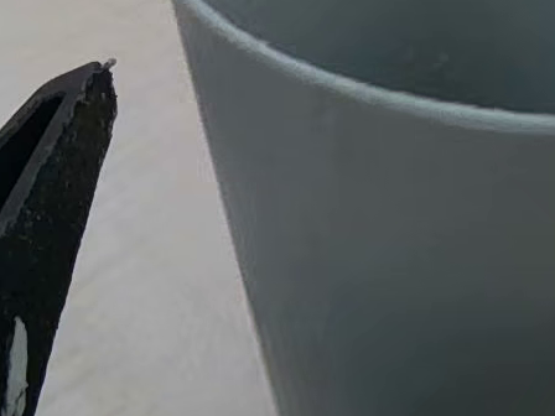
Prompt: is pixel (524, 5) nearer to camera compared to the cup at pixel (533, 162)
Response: no

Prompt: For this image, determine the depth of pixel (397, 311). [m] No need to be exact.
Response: Maybe 0.08 m.

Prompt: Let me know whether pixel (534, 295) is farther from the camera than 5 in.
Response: no

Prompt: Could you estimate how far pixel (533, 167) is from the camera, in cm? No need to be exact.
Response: It's roughly 6 cm from the lens.

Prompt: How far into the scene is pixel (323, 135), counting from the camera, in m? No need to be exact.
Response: Roughly 0.06 m.

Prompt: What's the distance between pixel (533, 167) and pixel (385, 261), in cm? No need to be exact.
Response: I'd say 2 cm.

